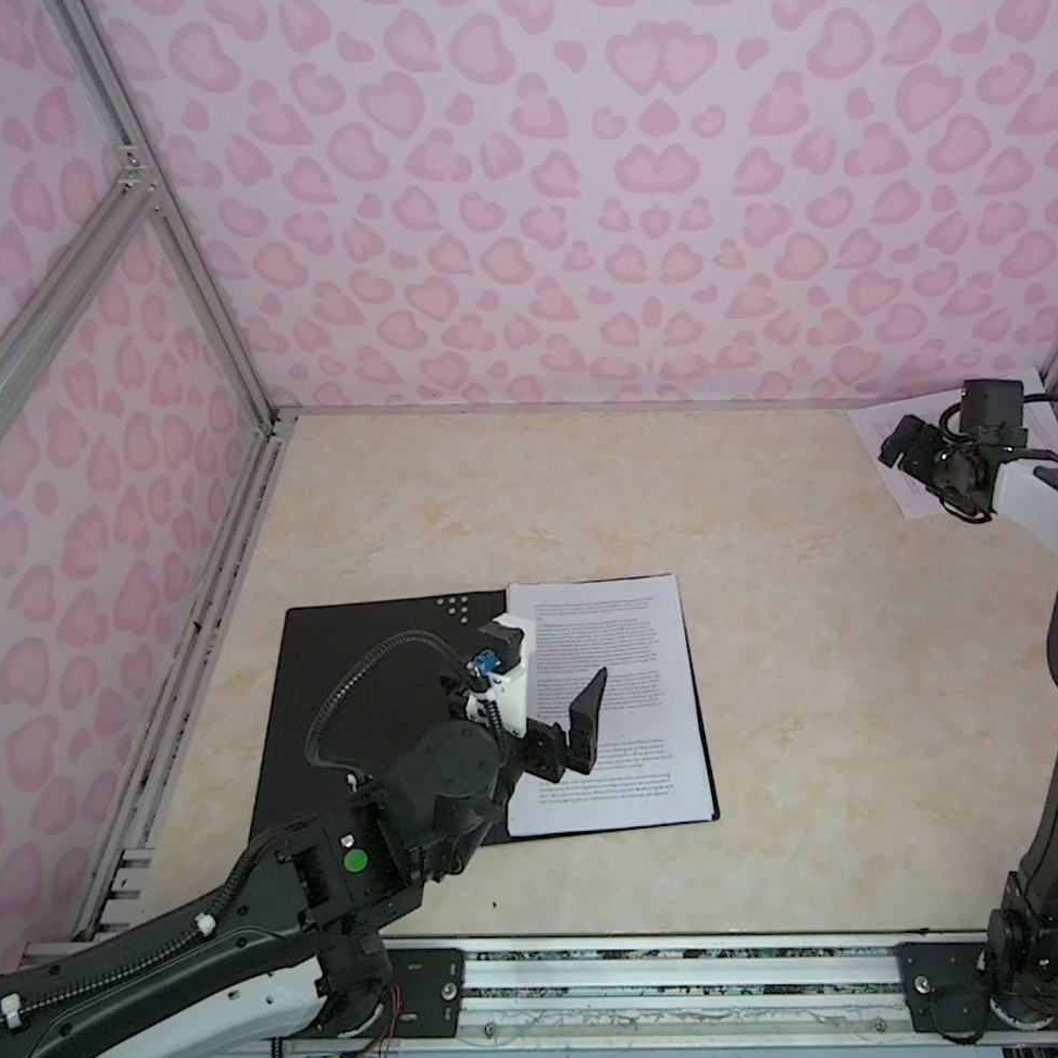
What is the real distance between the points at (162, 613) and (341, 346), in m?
0.43
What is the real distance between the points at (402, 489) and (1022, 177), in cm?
89.5
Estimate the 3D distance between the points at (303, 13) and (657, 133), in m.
0.40
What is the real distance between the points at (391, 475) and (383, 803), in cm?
64.9
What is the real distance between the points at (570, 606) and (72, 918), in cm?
60.9
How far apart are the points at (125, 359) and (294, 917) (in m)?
0.70
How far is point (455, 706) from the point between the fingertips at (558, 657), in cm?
11.0
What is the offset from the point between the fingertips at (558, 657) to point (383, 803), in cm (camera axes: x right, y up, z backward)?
-11.5, -6.8, 16.4
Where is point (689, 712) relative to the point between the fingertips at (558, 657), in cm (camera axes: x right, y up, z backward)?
13.8, -10.1, -17.4
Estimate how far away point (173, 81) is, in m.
0.89
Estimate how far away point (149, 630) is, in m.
0.99
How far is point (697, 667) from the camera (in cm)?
96.2
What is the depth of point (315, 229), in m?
1.04
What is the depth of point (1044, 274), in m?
1.10
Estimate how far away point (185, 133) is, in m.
0.94
